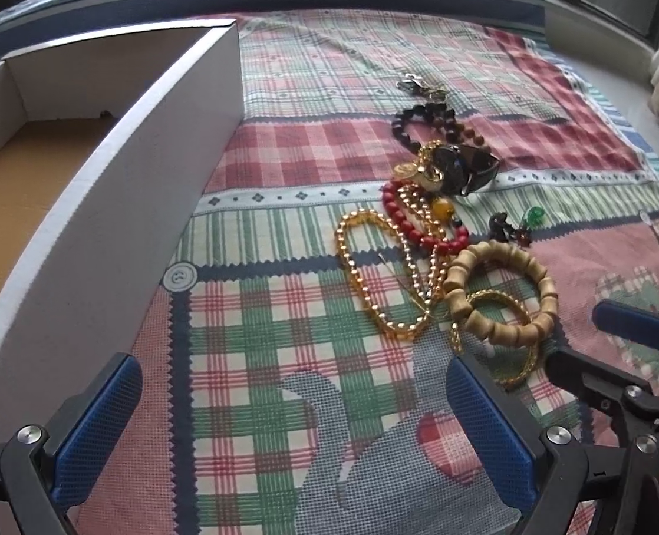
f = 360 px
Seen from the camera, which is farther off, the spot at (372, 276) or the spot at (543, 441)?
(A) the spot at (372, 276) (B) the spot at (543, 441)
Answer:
A
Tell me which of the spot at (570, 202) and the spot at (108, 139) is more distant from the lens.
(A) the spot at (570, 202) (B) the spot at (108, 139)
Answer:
A
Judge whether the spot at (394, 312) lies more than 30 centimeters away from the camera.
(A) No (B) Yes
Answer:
A
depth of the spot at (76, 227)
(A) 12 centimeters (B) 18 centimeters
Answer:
A
